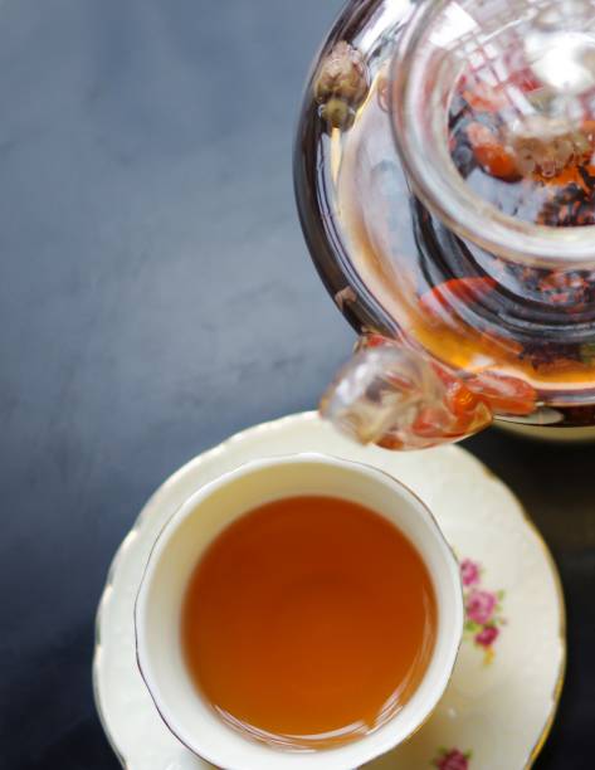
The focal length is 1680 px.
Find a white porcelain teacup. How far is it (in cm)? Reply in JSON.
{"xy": [198, 540], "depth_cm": 46.2}
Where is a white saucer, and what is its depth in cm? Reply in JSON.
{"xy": [482, 677], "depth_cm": 47.7}
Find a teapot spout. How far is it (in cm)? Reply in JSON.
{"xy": [401, 399], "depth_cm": 40.1}
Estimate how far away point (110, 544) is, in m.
0.523
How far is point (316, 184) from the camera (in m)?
0.438
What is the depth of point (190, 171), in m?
0.542
